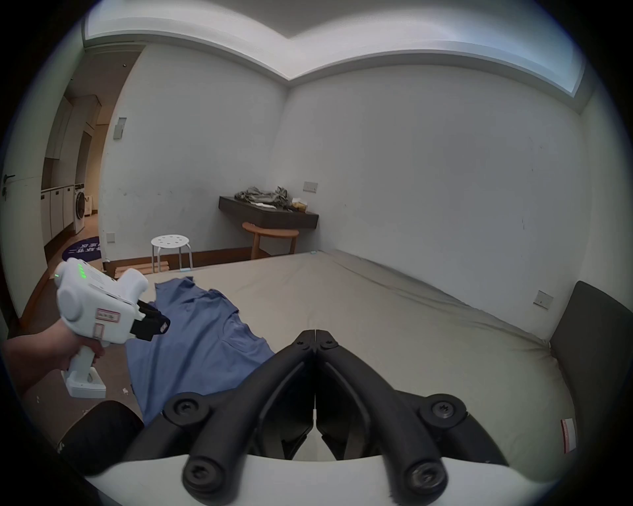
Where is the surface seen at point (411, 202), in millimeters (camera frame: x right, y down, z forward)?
(679, -364, 1203)

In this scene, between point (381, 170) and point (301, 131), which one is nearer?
point (381, 170)

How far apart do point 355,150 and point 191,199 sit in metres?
1.673

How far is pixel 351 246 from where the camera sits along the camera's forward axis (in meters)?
1.558

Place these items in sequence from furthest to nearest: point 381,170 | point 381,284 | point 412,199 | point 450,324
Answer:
point 381,170, point 412,199, point 381,284, point 450,324

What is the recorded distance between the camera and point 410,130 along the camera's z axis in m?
1.104

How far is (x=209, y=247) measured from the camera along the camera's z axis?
195.4cm

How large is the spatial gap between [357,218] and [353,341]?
1.119m

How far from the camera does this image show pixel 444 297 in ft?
3.348

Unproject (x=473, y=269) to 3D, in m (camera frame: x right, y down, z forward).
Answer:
(1.045, 0.110, 0.953)

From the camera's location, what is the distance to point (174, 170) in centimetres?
136.4

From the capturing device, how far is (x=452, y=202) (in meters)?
1.010

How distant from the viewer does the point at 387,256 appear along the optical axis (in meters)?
1.363

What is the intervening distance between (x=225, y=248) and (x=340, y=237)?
1.419m

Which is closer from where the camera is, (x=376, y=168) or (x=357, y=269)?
(x=357, y=269)

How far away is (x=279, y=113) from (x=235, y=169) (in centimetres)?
95.4

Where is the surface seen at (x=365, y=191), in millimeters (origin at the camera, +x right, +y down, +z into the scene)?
(391, -502, 1425)

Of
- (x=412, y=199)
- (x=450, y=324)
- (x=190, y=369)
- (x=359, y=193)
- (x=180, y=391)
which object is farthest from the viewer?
(x=359, y=193)

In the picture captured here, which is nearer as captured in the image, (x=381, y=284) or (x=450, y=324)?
(x=450, y=324)

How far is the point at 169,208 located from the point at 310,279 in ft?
5.316

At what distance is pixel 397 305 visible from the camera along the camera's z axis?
33.67 inches

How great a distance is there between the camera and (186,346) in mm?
370

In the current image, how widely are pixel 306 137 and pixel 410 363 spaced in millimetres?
2064
